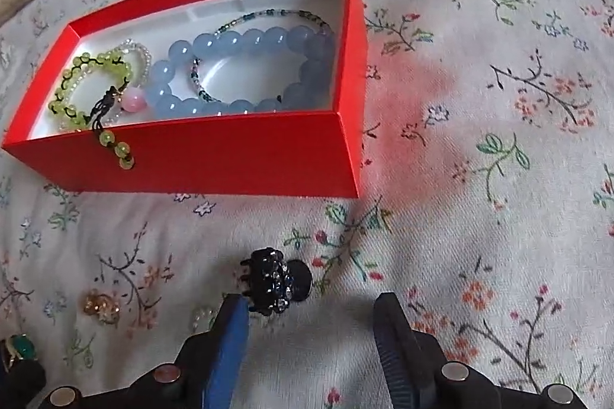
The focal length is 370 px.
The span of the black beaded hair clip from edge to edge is 2.6 cm.
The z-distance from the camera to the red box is 13.6 cm.
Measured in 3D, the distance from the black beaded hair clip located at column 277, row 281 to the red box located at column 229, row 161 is 5.0 cm.
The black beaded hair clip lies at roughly 13.9 cm from the camera.
